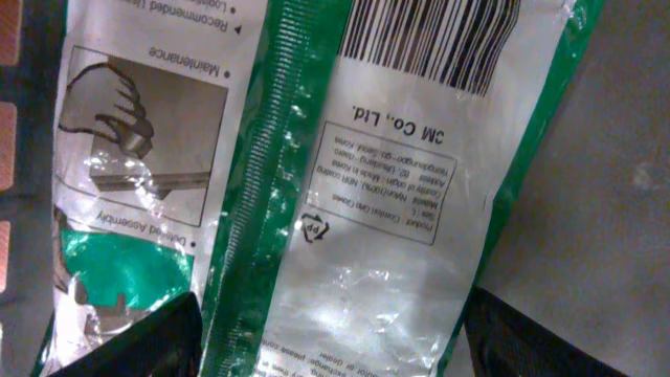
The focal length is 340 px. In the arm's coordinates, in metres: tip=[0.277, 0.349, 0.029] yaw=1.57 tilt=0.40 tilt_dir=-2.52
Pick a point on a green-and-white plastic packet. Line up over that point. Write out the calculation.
Green-and-white plastic packet: pixel (454, 67)
Where the gripper would land: (332, 309)
Error right in the picture ≈ 0.029 m
Error up in the picture ≈ 0.065 m
Picture right, in the arm's axes = (cos(yaw), sin(yaw)) = (cos(1.57), sin(1.57)) = (0.001, 1.000)
Picture up, in the arm's axes = (-sin(yaw), cos(yaw)) = (-1.000, 0.001)
Move = error right * picture right + error up * picture up = 0.029 * (0.001, 1.000) + 0.065 * (-1.000, 0.001) = (-0.065, 0.029) m
Goal = tip + move = (0.277, 0.349) + (-0.065, 0.029) = (0.212, 0.378) m
Distance to move = sqrt((-0.065)^2 + 0.029^2) = 0.071 m
Lined up before moving (within 0.02 m)? 0.071 >= 0.02, so no
